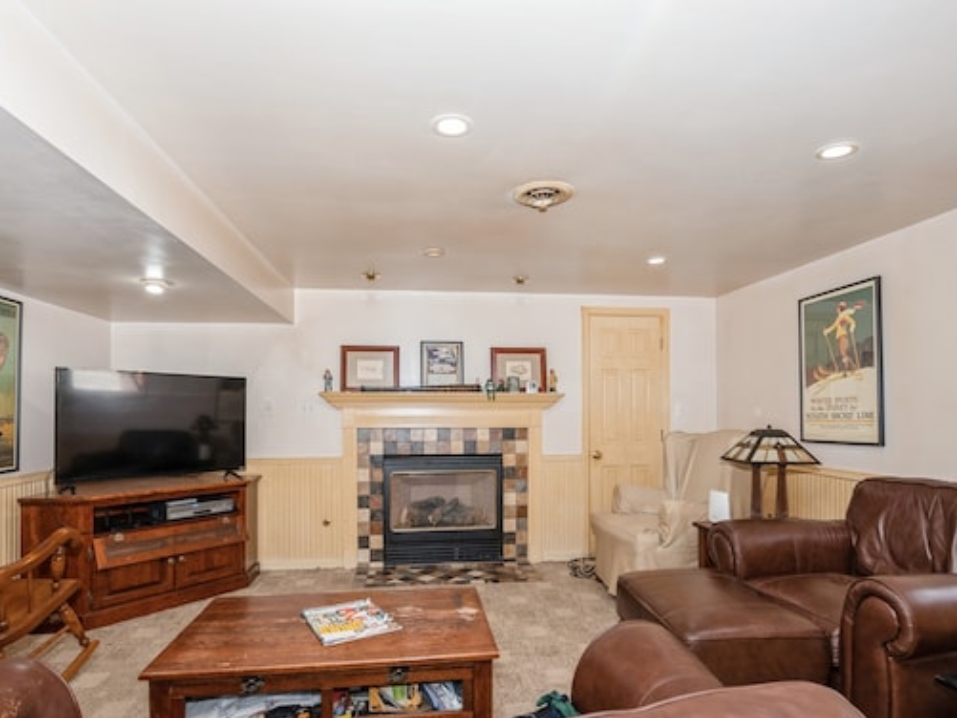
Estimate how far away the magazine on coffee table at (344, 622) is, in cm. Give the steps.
Opposite edges: (310, 630), (392, 615)
Physical size ~ 32.0 cm
Size in the image = sqrt((392 - 310)**2 + (630 - 615)**2) = 83 px
Focal length ~ 570 px
Distance from the camera = focal length * physical size / size in the image = 570 * 32.0 / 83 = 219.8 cm
